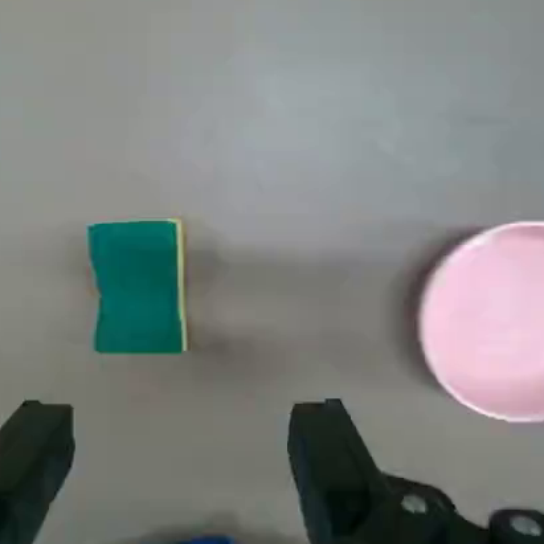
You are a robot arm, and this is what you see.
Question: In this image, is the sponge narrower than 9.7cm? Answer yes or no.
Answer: Yes.

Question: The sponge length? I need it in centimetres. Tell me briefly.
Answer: The estimate for the length of the sponge is 10.1cm.

